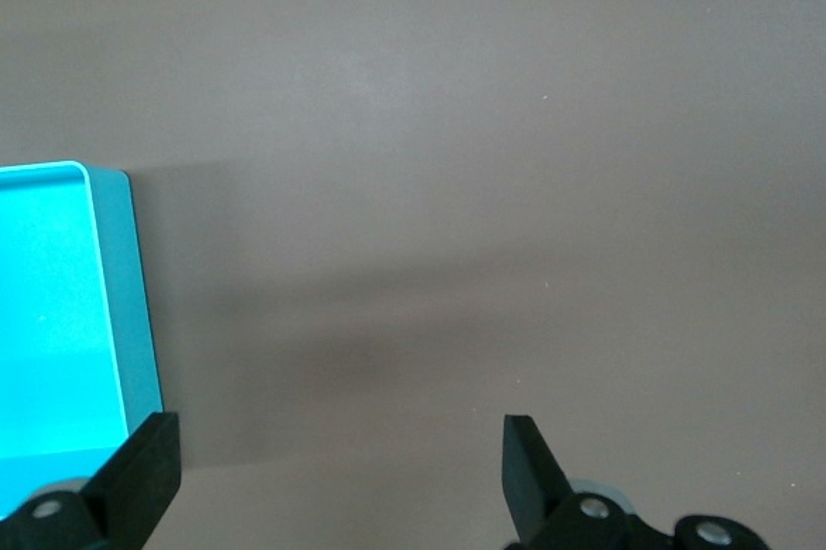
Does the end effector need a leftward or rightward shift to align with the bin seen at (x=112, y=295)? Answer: Should be left.
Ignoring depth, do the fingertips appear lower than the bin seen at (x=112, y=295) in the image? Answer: Yes.
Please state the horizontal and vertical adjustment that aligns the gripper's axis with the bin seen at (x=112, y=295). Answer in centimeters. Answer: Go 21.5 cm left and 2.9 cm down.
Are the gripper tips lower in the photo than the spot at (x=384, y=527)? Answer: No.
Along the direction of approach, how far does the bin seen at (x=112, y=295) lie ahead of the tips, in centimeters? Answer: The bin seen at (x=112, y=295): 29.3 cm.
